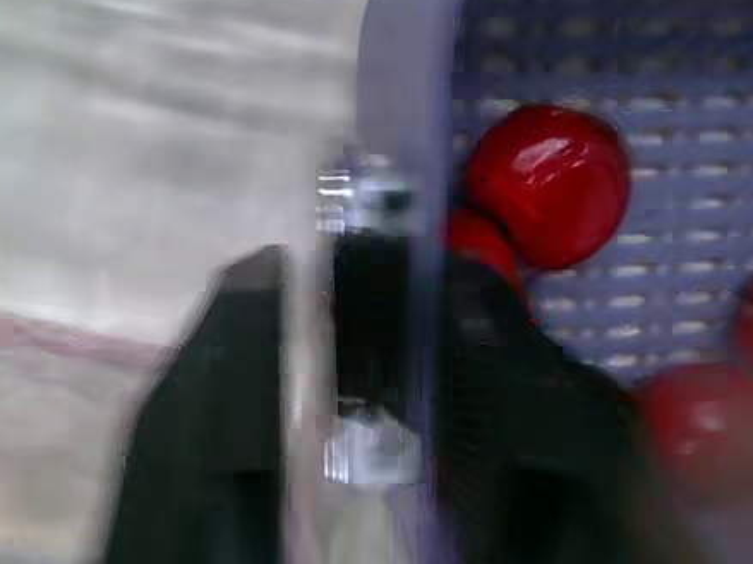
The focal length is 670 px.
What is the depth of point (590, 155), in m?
0.116
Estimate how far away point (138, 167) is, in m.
0.130
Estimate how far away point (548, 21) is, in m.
0.124
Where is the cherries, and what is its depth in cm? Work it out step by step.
Pixel: (546, 184)
Opposite edges: (501, 120), (608, 240)
Size in the image = sqrt((608 - 501)**2 + (240 - 120)**2) = 161 px
Physical size ~ 2.9 cm
Depth = focal length * physical size / size in the image = 670 * 2.9 / 161 = 12.1 cm
